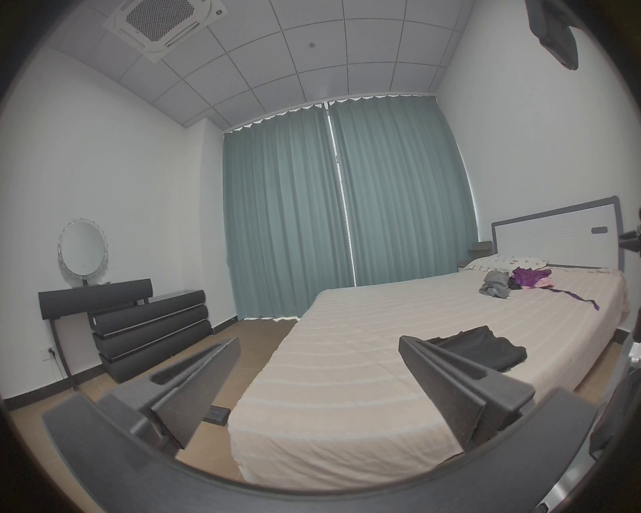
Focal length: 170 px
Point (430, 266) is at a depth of 1.8 m.
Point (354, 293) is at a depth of 1.5 m.
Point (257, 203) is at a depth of 2.1 m.
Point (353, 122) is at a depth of 1.9 m.
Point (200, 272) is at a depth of 1.8 m.
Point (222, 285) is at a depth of 2.1 m.
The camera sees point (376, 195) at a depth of 1.9 m.
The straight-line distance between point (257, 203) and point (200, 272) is 1.1 m.
